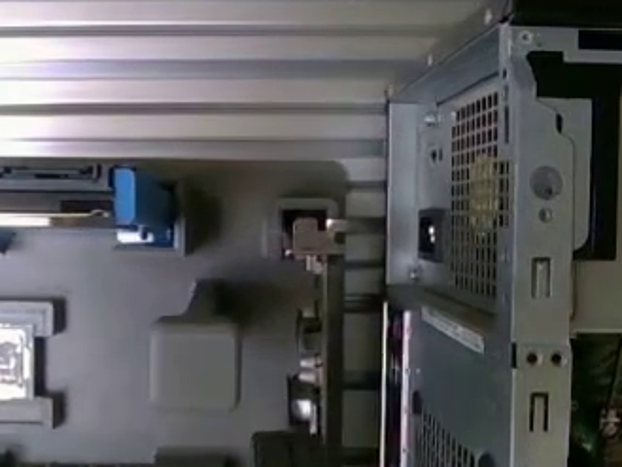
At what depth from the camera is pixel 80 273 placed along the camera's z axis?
0.36m

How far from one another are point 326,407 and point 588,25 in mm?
172

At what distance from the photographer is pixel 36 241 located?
358 mm

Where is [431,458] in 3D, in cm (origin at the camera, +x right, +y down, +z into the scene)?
(4.6, 8.7, 29.6)

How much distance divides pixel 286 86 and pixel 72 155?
11.4cm

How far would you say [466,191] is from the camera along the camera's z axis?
0.30 m

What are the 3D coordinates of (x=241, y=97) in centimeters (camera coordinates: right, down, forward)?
(-3.6, -6.9, 37.5)

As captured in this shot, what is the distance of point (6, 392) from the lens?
13.68 inches

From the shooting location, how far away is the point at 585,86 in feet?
0.72

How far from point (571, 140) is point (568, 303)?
0.150 feet

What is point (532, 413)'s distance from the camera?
21.7 cm

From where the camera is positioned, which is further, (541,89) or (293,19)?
(293,19)

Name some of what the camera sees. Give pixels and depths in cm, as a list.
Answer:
- ram (329, 322): 30.2 cm

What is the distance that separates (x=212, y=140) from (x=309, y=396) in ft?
0.46

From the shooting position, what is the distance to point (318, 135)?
14.96 inches

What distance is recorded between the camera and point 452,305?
293 mm

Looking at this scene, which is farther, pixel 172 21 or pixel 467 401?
pixel 172 21

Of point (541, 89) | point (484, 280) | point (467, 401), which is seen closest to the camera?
point (541, 89)
